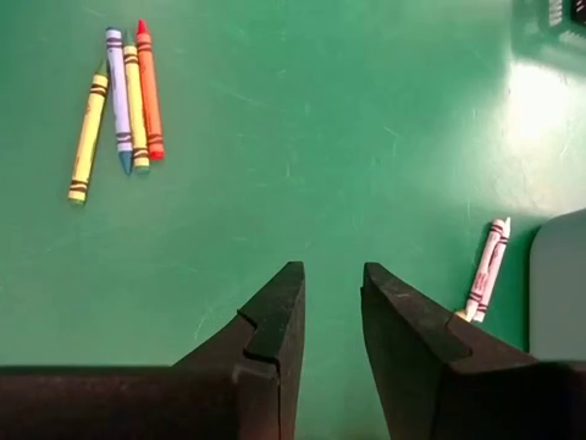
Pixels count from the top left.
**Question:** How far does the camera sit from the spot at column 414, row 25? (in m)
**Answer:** 0.329 m.

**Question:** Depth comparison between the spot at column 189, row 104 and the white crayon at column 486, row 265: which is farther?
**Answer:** The white crayon at column 486, row 265.

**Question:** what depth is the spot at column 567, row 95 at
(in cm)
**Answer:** 37.8 cm.

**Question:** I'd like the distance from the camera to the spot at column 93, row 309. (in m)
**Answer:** 0.235 m.

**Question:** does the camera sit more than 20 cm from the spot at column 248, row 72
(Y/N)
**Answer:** Y.

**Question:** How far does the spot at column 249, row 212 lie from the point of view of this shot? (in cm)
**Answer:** 26.9 cm.

